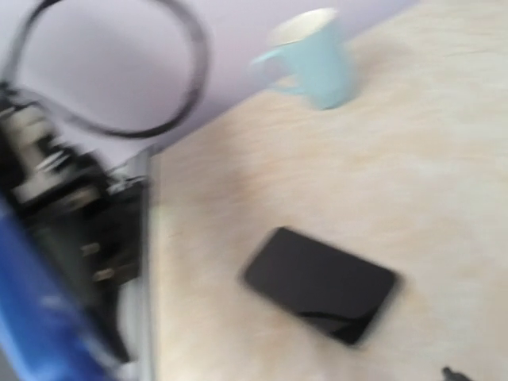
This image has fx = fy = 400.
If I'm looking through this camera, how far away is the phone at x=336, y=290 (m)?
0.320
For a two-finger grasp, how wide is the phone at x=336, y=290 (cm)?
6.9
